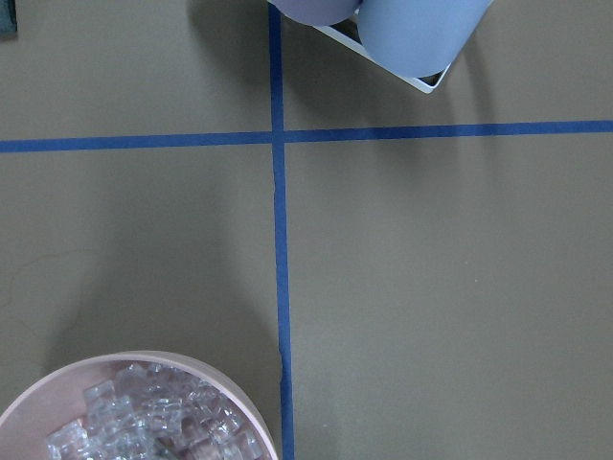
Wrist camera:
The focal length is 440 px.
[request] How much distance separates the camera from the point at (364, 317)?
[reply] Approx. 37.5 centimeters
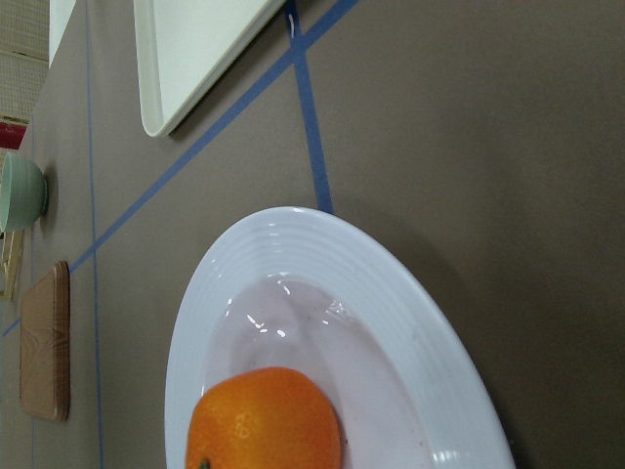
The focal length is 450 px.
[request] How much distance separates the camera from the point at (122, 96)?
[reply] Approx. 48.0 centimeters
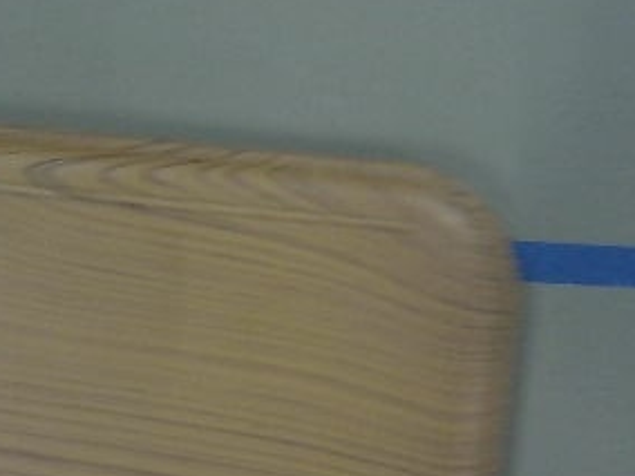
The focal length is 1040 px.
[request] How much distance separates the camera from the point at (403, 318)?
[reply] Approx. 24.6 centimeters
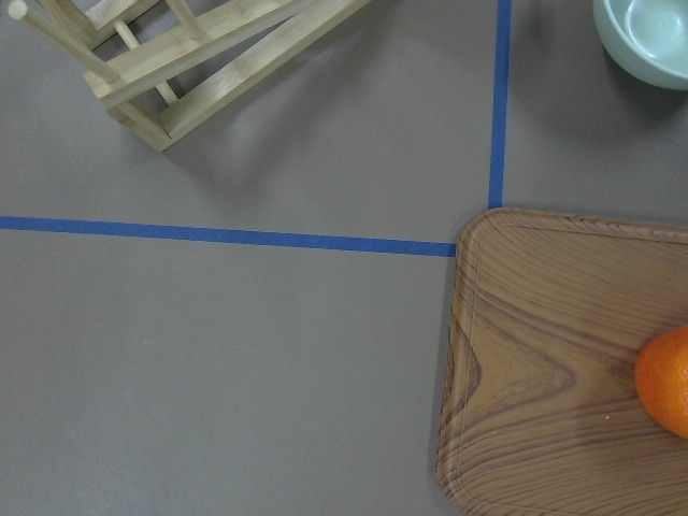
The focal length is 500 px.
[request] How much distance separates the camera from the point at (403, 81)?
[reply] Approx. 37.8 centimeters
